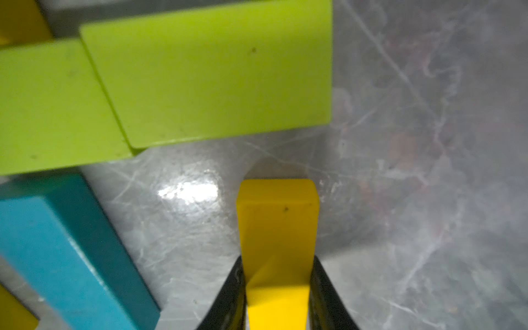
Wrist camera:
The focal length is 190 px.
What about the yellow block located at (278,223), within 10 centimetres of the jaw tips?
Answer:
yep
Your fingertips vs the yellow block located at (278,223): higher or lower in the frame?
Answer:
lower
